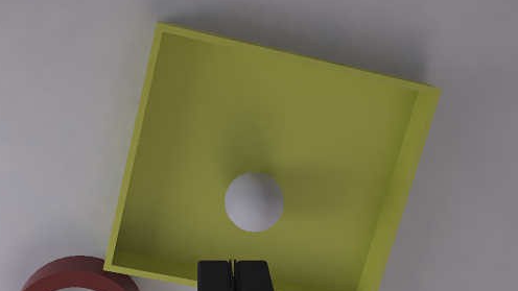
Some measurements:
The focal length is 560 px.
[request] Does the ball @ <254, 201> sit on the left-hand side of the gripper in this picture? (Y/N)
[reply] N.
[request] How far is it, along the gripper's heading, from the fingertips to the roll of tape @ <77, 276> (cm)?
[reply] 24.3
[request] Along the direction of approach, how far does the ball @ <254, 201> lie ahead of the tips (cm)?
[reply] 22.5
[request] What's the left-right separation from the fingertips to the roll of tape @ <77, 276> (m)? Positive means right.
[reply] -0.104
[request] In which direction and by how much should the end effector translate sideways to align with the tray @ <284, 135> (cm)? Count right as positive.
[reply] +5.6
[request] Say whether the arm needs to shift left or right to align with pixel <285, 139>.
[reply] right
